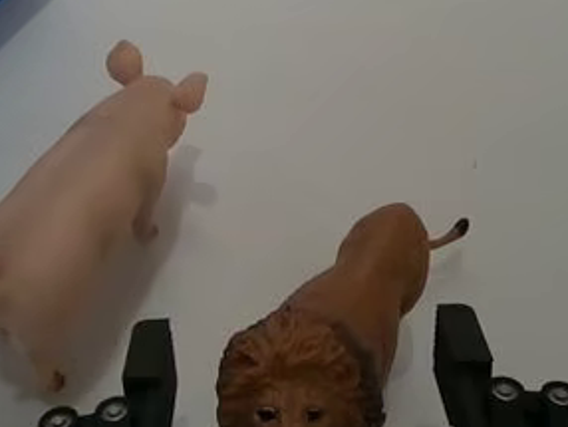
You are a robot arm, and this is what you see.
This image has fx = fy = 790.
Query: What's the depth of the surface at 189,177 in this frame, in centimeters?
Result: 25.3 centimeters.
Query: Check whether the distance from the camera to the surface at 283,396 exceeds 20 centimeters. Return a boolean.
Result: False
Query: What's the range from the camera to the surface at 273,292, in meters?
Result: 0.231 meters.
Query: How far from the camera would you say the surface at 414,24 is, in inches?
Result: 12.6 inches.
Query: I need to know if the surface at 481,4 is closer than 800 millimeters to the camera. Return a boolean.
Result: True
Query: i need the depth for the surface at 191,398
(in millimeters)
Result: 208 millimeters.
